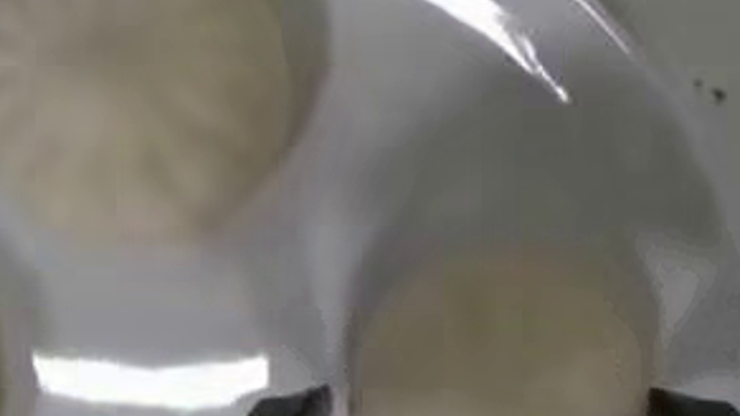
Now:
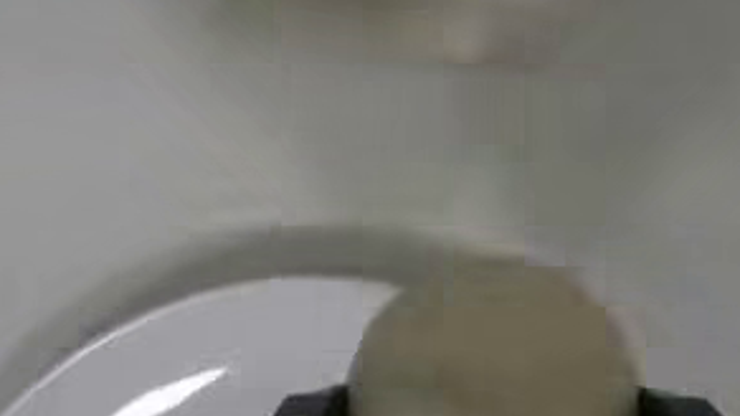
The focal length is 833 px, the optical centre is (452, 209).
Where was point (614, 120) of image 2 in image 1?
out of view
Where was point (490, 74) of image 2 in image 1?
out of view
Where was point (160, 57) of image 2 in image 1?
out of view
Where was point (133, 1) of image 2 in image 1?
out of view
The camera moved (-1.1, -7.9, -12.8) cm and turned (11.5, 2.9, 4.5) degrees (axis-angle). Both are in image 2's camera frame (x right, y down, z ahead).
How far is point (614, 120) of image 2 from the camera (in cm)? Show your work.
In image 1: out of view, so can't triangulate
Depth by eye: about 40.0 cm
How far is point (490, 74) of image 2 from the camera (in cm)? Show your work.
In image 1: out of view, so can't triangulate
Depth by eye: about 39.5 cm
